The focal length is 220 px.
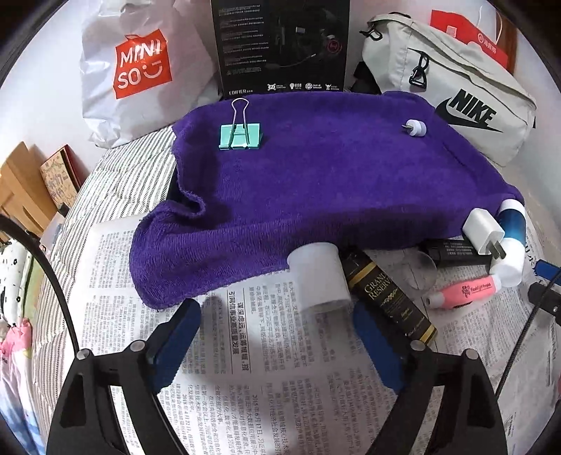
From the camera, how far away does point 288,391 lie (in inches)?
3.61

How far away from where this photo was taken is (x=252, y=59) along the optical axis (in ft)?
0.804

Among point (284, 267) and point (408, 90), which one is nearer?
point (284, 267)

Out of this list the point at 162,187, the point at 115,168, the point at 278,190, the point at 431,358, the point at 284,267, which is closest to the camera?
the point at 431,358

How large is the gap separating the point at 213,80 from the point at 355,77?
0.977ft

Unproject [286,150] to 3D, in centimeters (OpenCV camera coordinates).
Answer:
(0.9, -9.1, 19.7)

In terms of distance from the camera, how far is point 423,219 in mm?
112

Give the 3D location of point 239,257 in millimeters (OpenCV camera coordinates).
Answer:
(-20, 8, 111)

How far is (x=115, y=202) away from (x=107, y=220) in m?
0.026

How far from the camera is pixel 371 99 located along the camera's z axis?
0.739 ft

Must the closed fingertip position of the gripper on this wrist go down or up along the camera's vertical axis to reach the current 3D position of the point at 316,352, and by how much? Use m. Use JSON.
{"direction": "down", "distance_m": 0.024}

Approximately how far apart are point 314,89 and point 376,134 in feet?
0.546

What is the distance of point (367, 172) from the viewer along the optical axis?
0.175m

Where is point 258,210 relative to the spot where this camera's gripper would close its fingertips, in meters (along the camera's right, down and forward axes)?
(-0.013, -0.059, 0.026)

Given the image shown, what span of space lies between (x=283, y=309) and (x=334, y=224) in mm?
56

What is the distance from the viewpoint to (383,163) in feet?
0.601

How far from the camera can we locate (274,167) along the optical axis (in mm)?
182

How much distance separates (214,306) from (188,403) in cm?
6.3

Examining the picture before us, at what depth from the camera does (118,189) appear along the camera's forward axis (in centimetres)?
19.8

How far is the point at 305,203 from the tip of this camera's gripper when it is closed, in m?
0.072

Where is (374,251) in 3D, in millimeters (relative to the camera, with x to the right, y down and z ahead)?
(66, 5, 135)

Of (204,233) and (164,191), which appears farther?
(164,191)

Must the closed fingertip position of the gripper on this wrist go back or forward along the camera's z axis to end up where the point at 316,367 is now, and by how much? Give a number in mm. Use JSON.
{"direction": "back", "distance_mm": 31}

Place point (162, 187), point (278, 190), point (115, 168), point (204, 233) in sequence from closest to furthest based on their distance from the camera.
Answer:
point (204, 233)
point (278, 190)
point (162, 187)
point (115, 168)

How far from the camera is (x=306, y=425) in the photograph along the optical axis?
7.9 centimetres

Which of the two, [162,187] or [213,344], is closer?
[213,344]

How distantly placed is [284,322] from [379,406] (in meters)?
0.075
